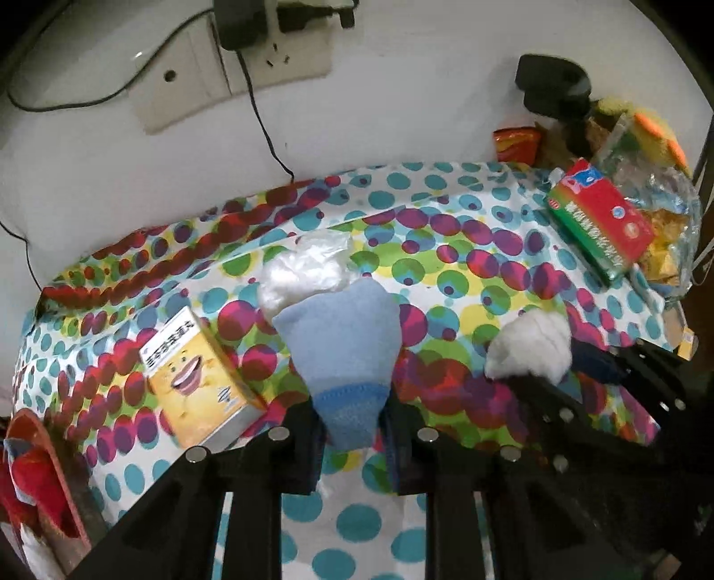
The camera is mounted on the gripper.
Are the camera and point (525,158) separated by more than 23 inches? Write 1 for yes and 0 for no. 0
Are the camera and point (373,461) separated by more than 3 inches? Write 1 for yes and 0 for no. 1
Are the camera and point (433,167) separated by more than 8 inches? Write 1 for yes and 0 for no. 1
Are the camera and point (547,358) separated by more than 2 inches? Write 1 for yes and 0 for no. 1
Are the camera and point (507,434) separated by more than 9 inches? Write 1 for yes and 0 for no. 0
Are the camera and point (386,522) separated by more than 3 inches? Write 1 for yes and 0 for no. 1
